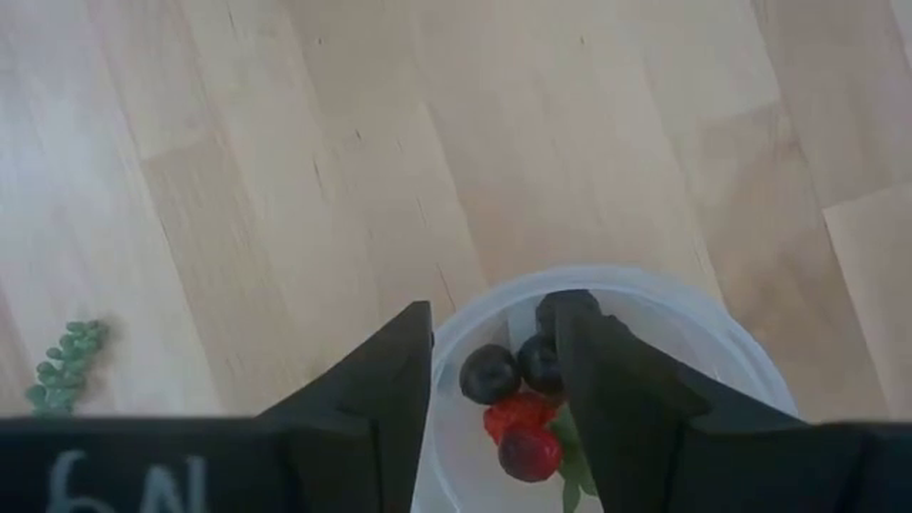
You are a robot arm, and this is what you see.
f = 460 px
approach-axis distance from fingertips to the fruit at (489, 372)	6 cm
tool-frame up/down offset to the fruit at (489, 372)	Down by 5 cm
